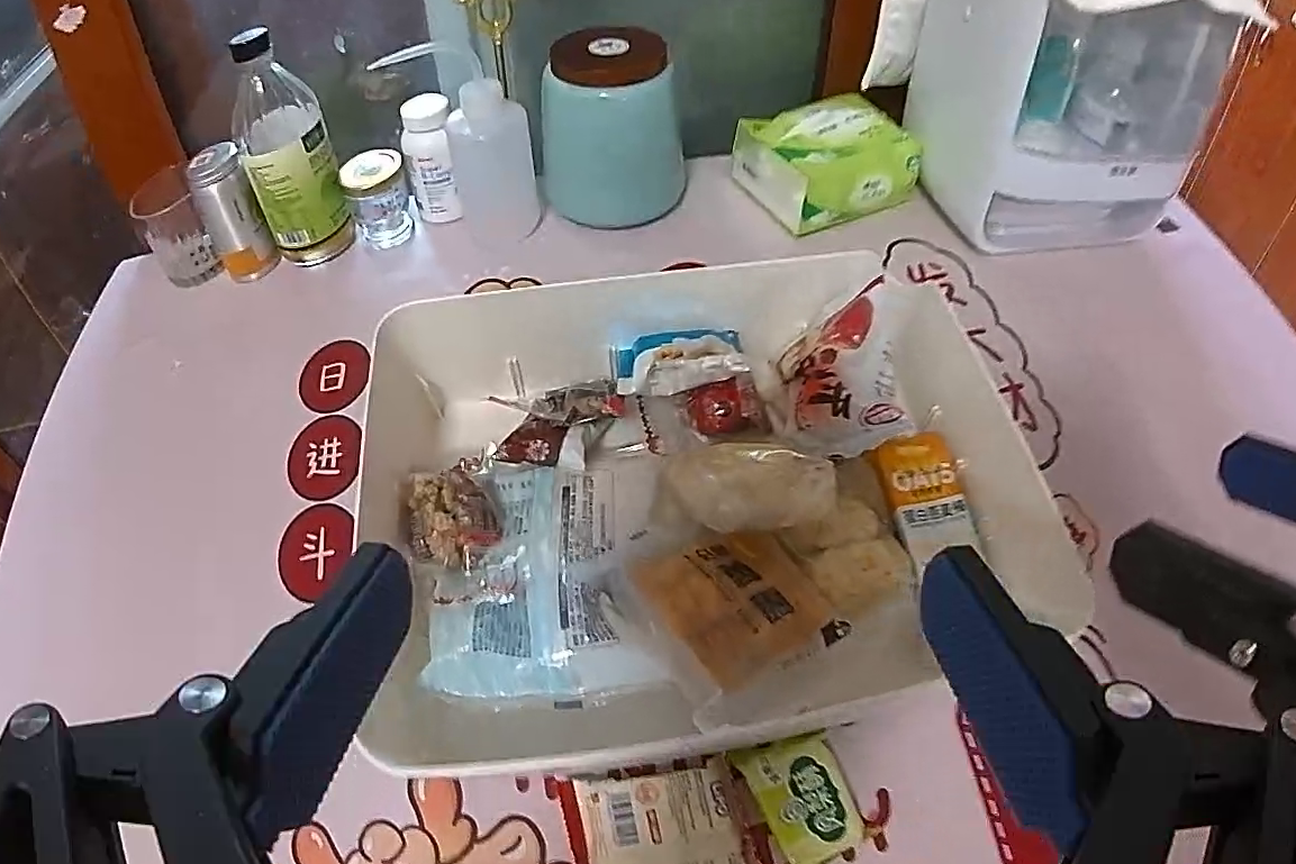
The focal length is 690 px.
The width across the teal jar works out to 4.0 inches.
The actual distance between the teal jar at (615, 170) and the white tray at (452, 347) is close to 7.7 inches.
Of the green packet at (821, 164) and the white tray, the lower depth value goes to the white tray.
